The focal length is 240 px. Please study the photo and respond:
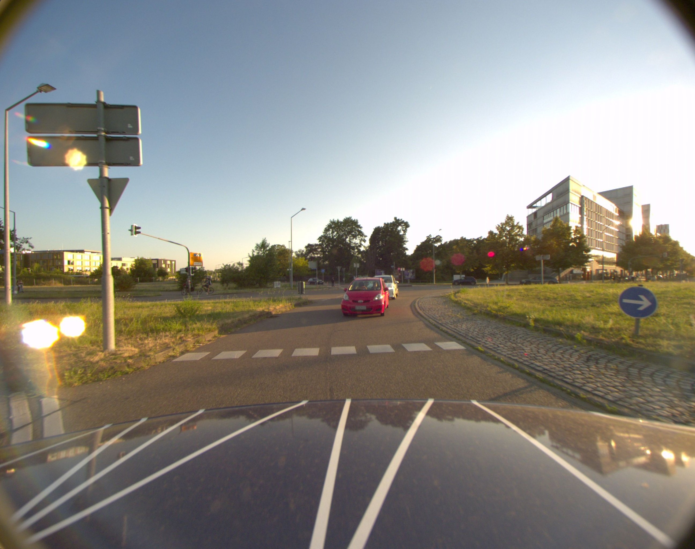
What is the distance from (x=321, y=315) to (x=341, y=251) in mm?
69145

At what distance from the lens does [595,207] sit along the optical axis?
7986cm

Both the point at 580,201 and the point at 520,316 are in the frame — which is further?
the point at 580,201

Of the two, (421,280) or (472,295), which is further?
(421,280)

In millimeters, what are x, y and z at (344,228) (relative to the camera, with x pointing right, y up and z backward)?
(-1283, 14210, -71737)

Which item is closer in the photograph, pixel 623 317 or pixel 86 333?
pixel 623 317

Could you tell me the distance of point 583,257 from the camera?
142ft

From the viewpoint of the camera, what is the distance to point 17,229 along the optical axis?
1082 inches

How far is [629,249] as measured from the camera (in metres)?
55.5

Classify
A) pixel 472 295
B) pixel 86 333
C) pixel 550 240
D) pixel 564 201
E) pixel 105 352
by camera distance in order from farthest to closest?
1. pixel 564 201
2. pixel 550 240
3. pixel 472 295
4. pixel 86 333
5. pixel 105 352

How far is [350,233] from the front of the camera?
71903 mm

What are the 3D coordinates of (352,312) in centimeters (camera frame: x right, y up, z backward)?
(15, -124, -865)

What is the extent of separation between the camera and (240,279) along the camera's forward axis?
34.6 metres

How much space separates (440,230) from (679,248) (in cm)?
6276

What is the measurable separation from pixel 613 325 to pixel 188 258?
31482 millimetres

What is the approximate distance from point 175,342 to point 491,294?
16033mm

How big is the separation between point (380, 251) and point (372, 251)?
1.86 metres

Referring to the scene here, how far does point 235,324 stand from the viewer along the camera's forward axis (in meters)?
7.95

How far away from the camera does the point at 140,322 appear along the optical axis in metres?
7.85

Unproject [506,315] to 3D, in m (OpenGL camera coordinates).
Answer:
(4.98, -1.23, -7.72)

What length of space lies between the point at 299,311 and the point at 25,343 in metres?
7.98

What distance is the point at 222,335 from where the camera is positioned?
6.84 meters

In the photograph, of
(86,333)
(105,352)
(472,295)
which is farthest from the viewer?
(472,295)
